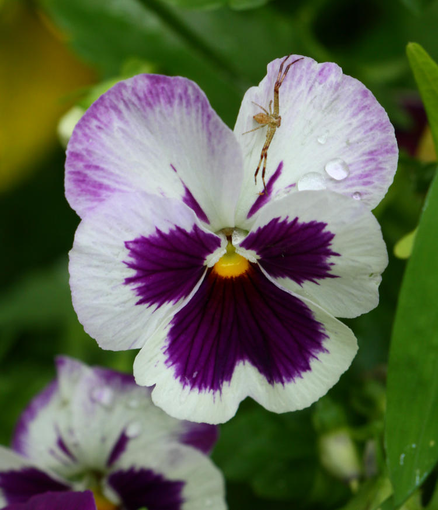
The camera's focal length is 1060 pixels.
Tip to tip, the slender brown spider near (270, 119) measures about 0.018 m.
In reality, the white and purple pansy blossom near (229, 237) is 0.043 m wide.
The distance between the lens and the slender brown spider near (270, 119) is 0.136 m.
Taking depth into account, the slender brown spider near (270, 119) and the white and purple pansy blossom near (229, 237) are 0.019 m apart.
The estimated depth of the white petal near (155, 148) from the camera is 0.138 m.
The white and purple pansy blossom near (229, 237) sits 0.147 m from the camera.
